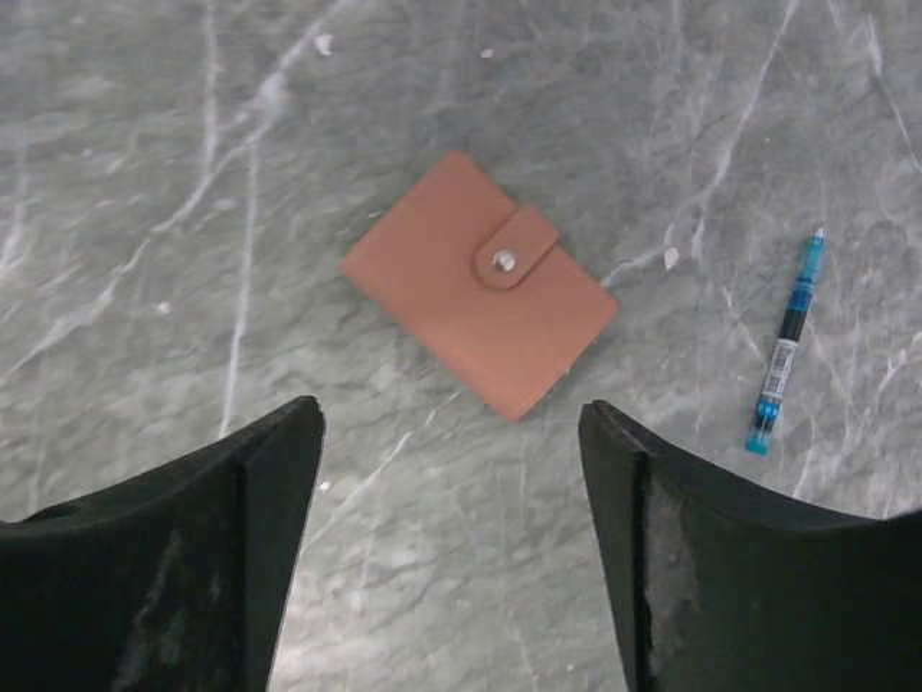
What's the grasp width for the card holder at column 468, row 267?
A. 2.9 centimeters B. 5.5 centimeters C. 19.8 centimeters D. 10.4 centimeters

D

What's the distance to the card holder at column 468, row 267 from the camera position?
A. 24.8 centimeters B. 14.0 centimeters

A

